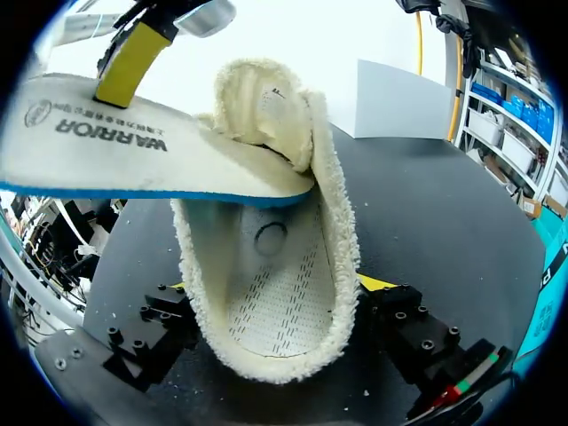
please estimate depth for the spot at pixel x=381, y=321
I need it in mm. Use a full sentence.
The range from the camera to the spot at pixel x=381, y=321 is 62 millimeters.
Where along the depth axis is the spot at pixel x=375, y=138, counting from the camera, in mm? Use a full sentence.
The camera's distance to the spot at pixel x=375, y=138 comes out to 292 millimeters.
The spot at pixel x=404, y=329 — depth, in mm? Use a full sentence.
The scene depth at the spot at pixel x=404, y=329 is 52 millimeters.
